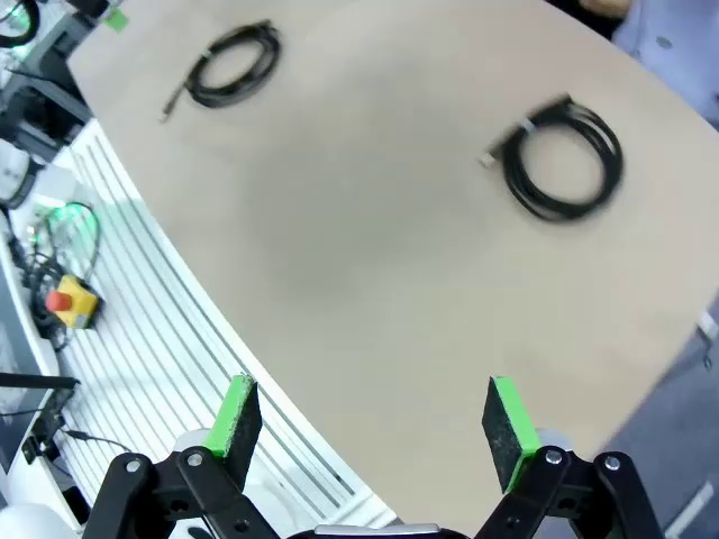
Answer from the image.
how far away is the spot at pixel (600,321) from the camera in this shot approx. 13.8 inches
Range to the spot at pixel (265,81)? approx. 19.6 inches
Estimate the camera's range to the spot at pixel (297,423). approx. 21.4 inches
Camera distance of the spot at pixel (512,513)? approx. 3.1 inches
What's the 3D distance the spot at pixel (600,321) to the spot at pixel (447,509)? approx. 9.3 inches
The spot at pixel (495,43) to the spot at pixel (512,513), how far? approx. 20.4 inches
In this picture, how far from the camera is the spot at pixel (495,43)? approx. 17.2 inches
